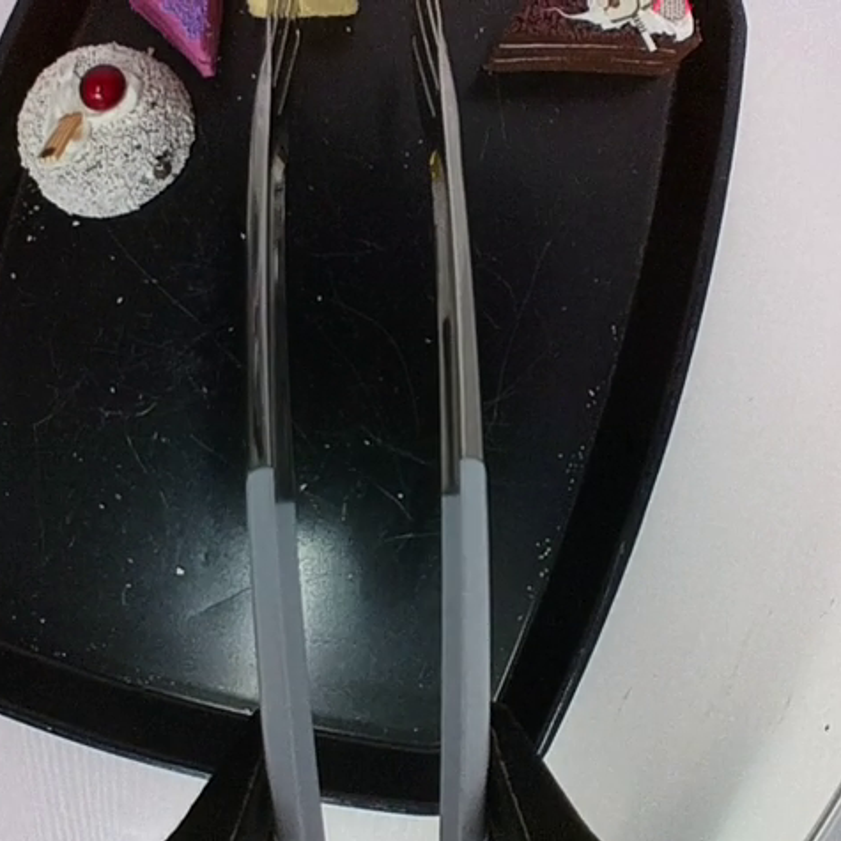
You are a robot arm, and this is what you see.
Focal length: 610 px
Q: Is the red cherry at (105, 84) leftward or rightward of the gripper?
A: left
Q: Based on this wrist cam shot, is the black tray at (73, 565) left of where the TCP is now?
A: yep
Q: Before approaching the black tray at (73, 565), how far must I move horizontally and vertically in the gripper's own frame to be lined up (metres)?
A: 0.107 left, then 0.039 down
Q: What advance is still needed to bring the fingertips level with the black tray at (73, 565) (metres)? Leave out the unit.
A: 0.089
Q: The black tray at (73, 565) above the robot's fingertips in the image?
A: yep
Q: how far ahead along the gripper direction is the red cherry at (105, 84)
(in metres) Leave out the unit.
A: 0.100
